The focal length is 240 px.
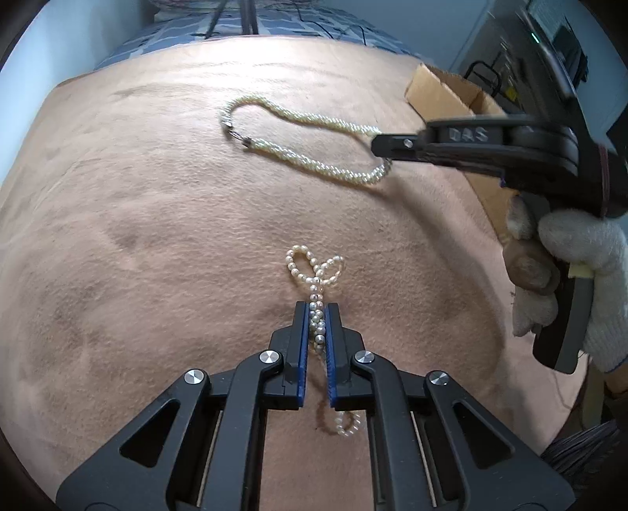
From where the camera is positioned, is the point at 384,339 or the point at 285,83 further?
the point at 285,83

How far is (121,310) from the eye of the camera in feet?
0.37

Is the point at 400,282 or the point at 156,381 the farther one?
the point at 400,282

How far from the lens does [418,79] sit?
0.784 ft

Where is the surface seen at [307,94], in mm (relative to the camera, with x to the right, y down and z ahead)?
(-8, -180, 244)

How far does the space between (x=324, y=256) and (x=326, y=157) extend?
0.09 metres

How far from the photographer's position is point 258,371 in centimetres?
7.2

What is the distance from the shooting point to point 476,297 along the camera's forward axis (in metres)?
0.17

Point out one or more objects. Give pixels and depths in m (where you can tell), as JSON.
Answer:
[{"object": "thin single-strand pearl necklace", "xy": [314, 271]}, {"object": "tan cloth", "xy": [156, 235], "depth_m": 0.138}]

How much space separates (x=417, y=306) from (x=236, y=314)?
11.9 cm

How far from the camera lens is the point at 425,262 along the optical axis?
17.1cm

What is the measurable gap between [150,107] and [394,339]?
326mm

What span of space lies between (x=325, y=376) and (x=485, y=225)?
0.22 m

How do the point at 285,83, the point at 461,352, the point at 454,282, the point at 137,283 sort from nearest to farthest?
the point at 137,283 < the point at 461,352 < the point at 454,282 < the point at 285,83

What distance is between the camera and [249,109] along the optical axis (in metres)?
0.21

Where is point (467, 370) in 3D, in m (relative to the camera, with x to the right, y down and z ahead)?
(0.116, 0.092, 0.140)

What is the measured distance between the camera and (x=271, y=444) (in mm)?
101

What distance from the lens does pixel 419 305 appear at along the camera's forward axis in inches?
6.09
